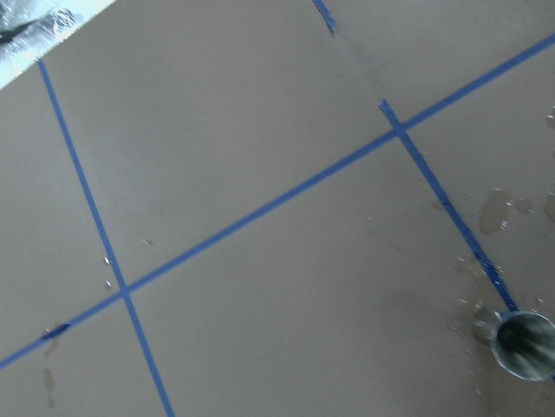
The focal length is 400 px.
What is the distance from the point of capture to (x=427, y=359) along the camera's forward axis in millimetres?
415

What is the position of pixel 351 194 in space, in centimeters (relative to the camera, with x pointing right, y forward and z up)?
(8.4, 46.2, 1.9)

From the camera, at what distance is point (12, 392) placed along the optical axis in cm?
56.3

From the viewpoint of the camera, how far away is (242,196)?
1.645ft

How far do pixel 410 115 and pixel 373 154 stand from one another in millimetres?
60

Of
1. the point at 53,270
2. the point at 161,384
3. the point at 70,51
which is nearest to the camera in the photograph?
the point at 161,384

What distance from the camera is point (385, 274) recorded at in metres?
0.439

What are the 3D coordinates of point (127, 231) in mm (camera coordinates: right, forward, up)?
(-202, 543, -28)

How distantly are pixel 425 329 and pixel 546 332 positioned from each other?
135 mm

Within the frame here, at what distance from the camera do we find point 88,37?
611 millimetres

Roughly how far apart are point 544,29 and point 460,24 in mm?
84

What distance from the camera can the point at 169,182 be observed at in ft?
1.754

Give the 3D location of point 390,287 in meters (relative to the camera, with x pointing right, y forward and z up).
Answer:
(0.122, 0.436, -0.082)

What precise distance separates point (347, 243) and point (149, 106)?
0.332 m

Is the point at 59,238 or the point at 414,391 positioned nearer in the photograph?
the point at 414,391

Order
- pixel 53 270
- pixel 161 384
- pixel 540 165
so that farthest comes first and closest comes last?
pixel 53 270 > pixel 161 384 > pixel 540 165

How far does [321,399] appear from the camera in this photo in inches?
17.33

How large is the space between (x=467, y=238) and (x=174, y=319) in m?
0.355

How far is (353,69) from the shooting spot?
18.99 inches

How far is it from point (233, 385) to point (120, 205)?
0.914 feet

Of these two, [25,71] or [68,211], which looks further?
[25,71]

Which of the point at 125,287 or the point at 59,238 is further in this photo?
the point at 59,238

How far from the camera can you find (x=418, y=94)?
45.6 centimetres
